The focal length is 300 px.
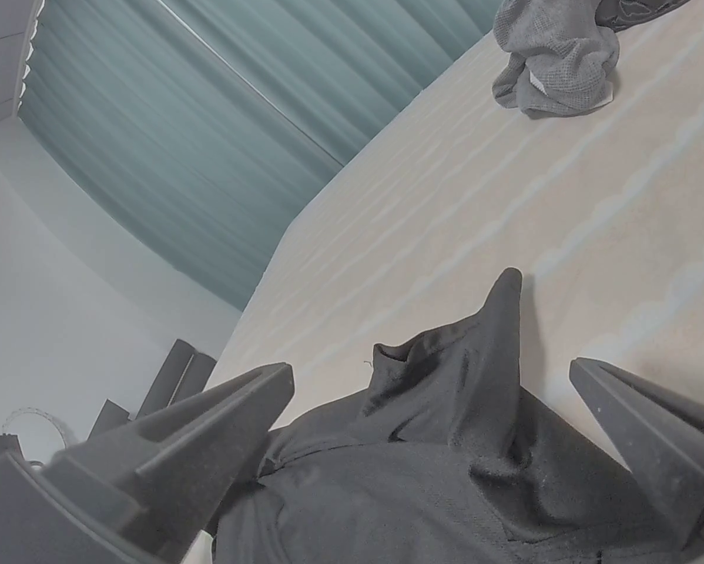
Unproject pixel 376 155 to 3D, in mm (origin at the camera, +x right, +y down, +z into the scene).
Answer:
(64, -374, 859)

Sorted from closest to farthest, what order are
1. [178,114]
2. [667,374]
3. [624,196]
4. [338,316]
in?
[667,374] → [624,196] → [338,316] → [178,114]

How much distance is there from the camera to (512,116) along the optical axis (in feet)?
1.029

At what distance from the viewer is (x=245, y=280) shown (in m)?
2.371

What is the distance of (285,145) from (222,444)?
1.726 m

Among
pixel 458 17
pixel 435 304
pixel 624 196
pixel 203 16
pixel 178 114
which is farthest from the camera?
pixel 178 114

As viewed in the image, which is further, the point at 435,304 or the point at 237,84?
the point at 237,84

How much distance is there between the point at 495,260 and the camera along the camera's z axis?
8.76 inches

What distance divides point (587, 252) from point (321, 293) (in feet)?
1.358

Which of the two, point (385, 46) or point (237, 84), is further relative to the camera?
point (237, 84)

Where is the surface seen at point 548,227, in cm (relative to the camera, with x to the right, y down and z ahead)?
(14.2, -3.5, 18.9)

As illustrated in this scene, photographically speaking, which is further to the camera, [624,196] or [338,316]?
[338,316]

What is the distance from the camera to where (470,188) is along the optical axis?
310 mm

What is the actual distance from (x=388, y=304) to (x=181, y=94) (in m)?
1.842

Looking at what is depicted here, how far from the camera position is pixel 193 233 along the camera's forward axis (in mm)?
2122

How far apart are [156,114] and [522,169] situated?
2.077 metres

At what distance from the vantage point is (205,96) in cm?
144.4

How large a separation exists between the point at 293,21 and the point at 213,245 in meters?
1.567

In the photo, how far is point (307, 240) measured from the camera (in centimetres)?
90.8

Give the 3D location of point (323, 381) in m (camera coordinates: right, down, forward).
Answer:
(-0.034, 0.111, 0.349)

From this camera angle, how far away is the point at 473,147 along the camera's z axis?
35.9cm

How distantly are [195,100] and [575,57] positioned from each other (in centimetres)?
186.8

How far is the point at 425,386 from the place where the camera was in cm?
20.6
